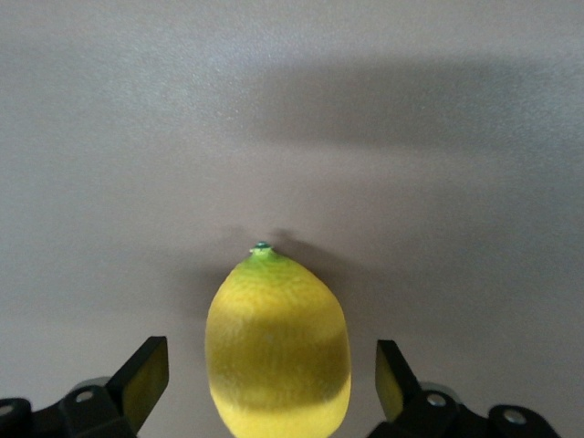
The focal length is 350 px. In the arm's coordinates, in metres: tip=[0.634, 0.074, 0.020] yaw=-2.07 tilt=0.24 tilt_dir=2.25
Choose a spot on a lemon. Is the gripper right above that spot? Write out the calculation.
Lemon: at (276, 338)
Where the gripper would land: (272, 356)
Offset right in the picture ≈ 0.007 m
Offset up in the picture ≈ 0.032 m
Picture right, in the arm's axes = (cos(yaw), sin(yaw)) = (cos(-2.07), sin(-2.07)) = (-0.479, -0.878)
Picture up, in the arm's axes = (-sin(yaw), cos(yaw)) = (0.878, -0.479)
Move = offset right × picture right + offset up × picture up = 0.007 × (-0.479, -0.878) + 0.032 × (0.878, -0.479) = (0.025, -0.021) m
Goal = tip + move = (0.634, 0.074) + (0.025, -0.021) = (0.659, 0.053) m
Length of the move = √(0.025² + (-0.021)²) = 0.033 m
Lined up (within 0.02 m)? 0.033 ≥ 0.02, so no
